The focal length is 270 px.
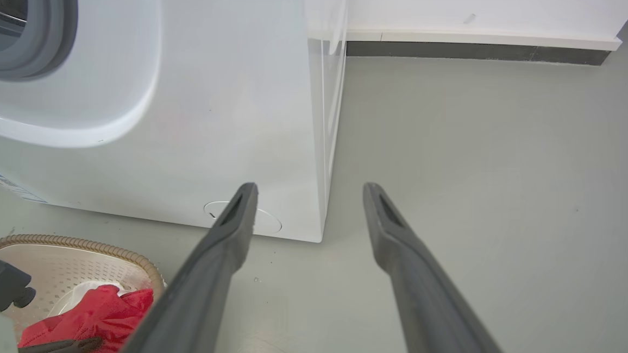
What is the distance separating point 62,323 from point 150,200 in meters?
0.184

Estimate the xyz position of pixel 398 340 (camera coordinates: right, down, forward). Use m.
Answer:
(0.117, 0.229, 0.372)

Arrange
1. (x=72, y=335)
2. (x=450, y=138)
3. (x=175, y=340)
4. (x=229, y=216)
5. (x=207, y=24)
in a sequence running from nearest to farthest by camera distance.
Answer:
(x=175, y=340), (x=229, y=216), (x=207, y=24), (x=72, y=335), (x=450, y=138)

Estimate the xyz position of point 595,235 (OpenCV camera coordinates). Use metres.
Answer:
(0.471, 0.099, 0.439)

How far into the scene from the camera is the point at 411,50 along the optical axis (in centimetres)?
74.5

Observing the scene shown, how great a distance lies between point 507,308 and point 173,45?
1.683ft

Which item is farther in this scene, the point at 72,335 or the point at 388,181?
the point at 388,181

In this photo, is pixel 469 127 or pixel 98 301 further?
pixel 469 127

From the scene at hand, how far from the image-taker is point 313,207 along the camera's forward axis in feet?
1.090

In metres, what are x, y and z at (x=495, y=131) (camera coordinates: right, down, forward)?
(0.391, -0.097, 0.583)

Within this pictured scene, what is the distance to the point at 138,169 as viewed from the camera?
12.30 inches

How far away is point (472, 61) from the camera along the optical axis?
73.1 centimetres

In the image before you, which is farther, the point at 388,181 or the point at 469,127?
the point at 469,127

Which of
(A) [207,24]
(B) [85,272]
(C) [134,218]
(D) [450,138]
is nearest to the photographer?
(A) [207,24]

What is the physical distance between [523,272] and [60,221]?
839 millimetres

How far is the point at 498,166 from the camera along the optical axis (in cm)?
53.1

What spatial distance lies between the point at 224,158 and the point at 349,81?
540mm

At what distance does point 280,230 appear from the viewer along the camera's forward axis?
1.341ft

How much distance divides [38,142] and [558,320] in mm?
727

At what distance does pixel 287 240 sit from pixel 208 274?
1.330ft

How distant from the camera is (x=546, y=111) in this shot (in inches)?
23.95

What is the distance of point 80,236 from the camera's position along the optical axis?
48.2 centimetres

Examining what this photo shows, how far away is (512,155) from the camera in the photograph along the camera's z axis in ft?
1.786
